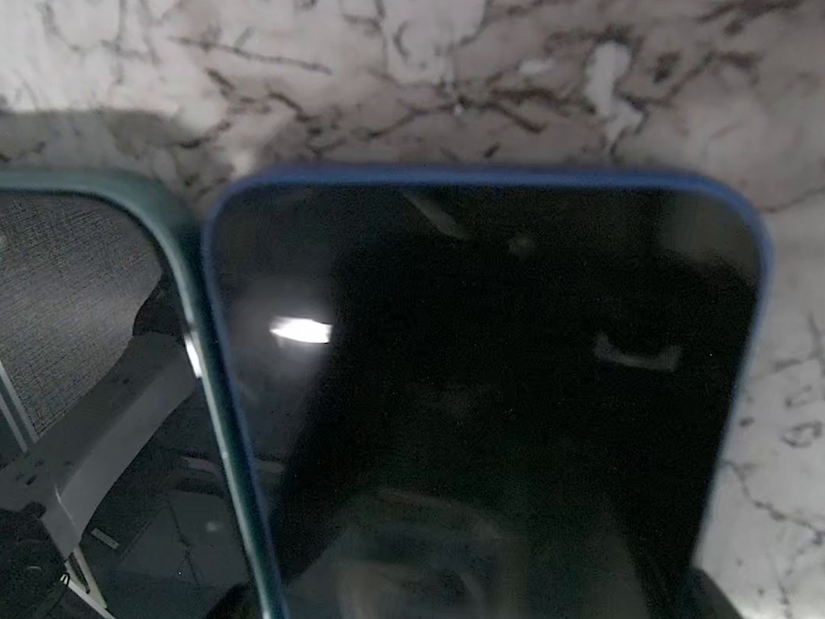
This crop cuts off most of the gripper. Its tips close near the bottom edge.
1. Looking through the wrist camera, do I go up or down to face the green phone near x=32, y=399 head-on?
up
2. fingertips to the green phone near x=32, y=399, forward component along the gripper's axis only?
1.2 centimetres
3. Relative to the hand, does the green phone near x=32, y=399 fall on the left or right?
left
